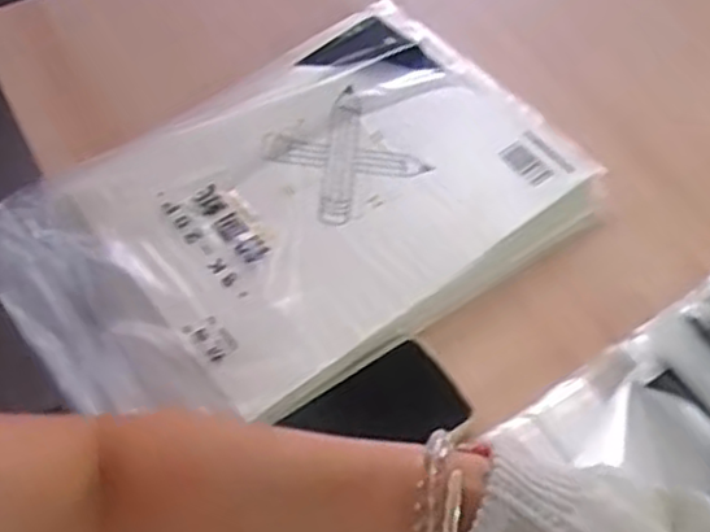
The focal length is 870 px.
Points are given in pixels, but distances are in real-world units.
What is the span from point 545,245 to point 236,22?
1.413 ft

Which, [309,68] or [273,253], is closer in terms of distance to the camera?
[273,253]

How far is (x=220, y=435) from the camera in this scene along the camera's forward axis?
0.39 meters

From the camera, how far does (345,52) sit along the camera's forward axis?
821mm

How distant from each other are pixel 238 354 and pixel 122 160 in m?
0.21

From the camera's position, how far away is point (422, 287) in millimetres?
697

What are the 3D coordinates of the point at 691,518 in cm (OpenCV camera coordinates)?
(13.5, 10.1, 37.8)

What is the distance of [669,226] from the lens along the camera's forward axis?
78.7 cm

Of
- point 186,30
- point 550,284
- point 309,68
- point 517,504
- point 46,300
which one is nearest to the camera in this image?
point 517,504

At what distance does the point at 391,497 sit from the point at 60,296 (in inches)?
13.89

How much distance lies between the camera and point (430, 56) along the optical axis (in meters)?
0.84

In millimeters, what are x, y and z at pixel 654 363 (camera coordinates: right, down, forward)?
(219, 71, 675)

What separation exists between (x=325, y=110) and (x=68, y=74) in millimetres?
315

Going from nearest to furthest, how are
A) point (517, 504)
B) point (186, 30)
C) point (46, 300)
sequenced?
1. point (517, 504)
2. point (46, 300)
3. point (186, 30)

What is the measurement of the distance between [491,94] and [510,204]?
0.389 feet

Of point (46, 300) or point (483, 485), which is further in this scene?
point (46, 300)

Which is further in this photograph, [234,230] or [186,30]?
[186,30]

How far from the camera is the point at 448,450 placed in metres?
0.40

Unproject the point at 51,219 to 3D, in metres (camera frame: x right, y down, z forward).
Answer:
(-0.250, -0.037, 0.700)

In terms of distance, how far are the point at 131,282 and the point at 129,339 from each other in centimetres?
4.4

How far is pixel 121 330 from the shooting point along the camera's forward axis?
0.65m

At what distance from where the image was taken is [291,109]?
0.77 m

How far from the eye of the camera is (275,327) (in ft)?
2.17
